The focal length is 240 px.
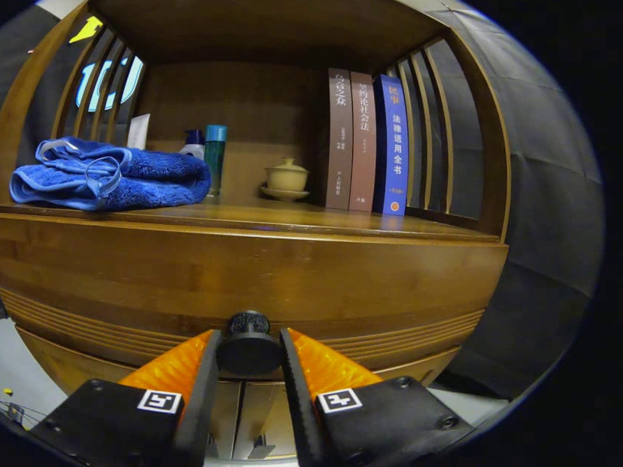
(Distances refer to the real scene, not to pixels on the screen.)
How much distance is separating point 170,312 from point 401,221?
0.780 ft

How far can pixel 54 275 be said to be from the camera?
0.094 m

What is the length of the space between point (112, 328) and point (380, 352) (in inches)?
8.29

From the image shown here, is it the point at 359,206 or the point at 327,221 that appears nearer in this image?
the point at 327,221

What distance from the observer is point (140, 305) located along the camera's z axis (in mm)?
120

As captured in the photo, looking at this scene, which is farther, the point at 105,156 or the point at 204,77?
the point at 204,77

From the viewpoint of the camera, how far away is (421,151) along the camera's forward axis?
34.7cm

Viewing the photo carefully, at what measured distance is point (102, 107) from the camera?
0.226m

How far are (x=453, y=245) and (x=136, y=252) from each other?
233 millimetres

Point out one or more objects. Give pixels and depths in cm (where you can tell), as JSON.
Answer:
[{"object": "worktop", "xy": [292, 219]}, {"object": "folded blue towel", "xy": [109, 175]}, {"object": "pale lidded tea bowl", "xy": [286, 175], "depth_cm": 38.3}, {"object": "light blue cap", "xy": [217, 133], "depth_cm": 34.5}, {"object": "dark round drawer knob", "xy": [248, 344], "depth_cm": 11.3}, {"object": "wooden cabinet", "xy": [16, 125]}]

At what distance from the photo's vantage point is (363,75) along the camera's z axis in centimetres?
31.4

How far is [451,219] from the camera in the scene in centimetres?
29.0

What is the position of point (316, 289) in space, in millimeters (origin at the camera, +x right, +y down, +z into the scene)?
(4, 42, 156)

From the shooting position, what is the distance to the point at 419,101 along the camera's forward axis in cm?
32.1

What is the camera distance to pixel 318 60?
0.398 meters

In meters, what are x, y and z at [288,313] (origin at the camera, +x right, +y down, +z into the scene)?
(-0.013, 0.060, 0.153)

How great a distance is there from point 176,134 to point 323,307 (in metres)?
0.456

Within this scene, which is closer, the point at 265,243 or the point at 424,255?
the point at 265,243
